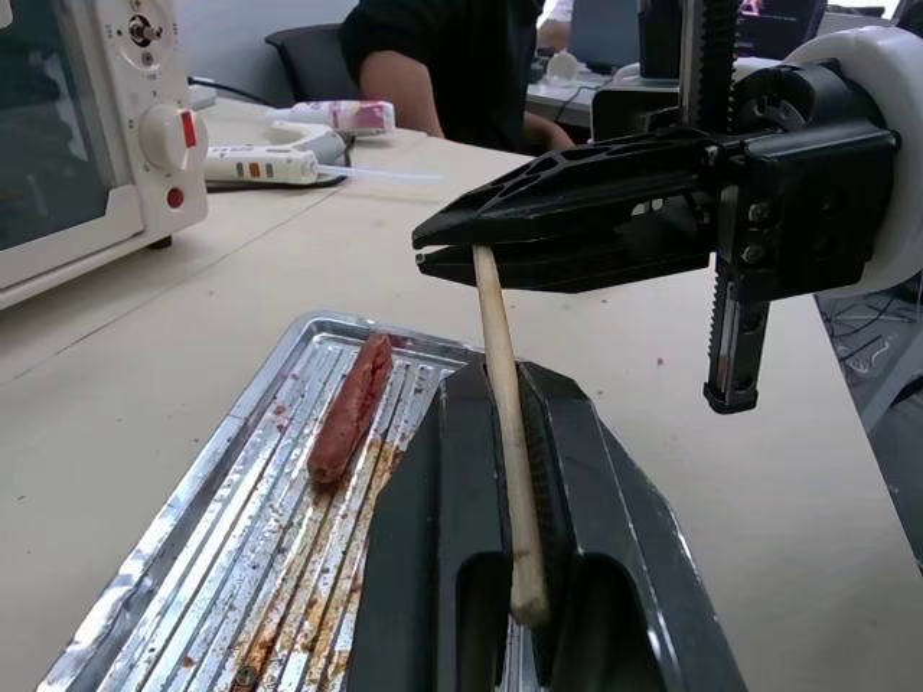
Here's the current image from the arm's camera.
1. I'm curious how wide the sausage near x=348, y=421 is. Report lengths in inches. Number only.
0.7
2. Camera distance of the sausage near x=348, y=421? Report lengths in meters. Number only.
0.249
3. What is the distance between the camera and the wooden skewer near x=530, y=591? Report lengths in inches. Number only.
2.5
